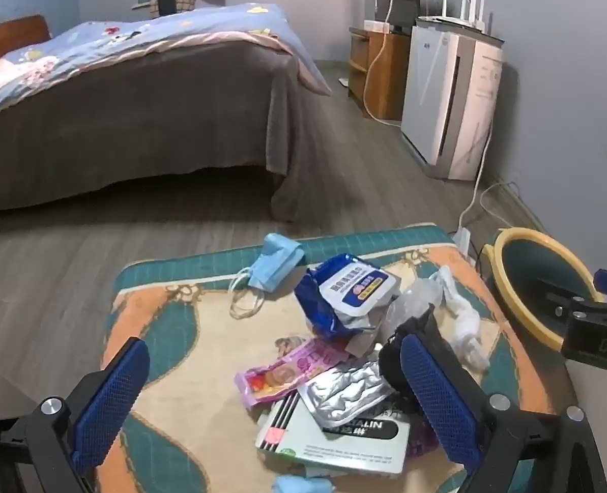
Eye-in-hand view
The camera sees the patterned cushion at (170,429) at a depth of 25 cm.
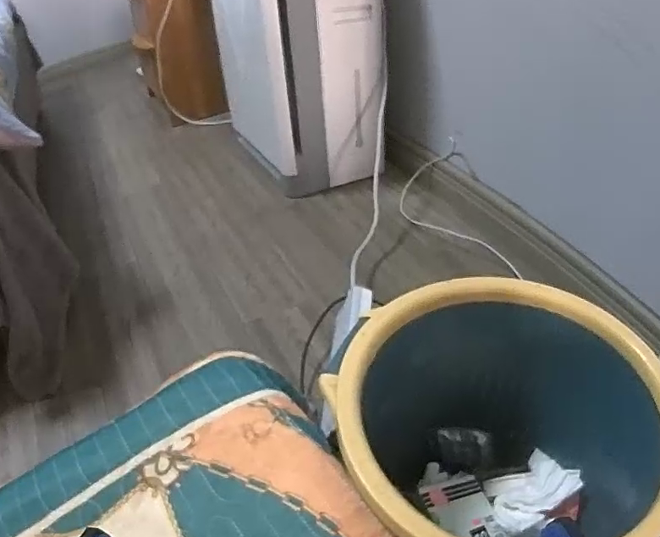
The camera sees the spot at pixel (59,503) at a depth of 30 cm.
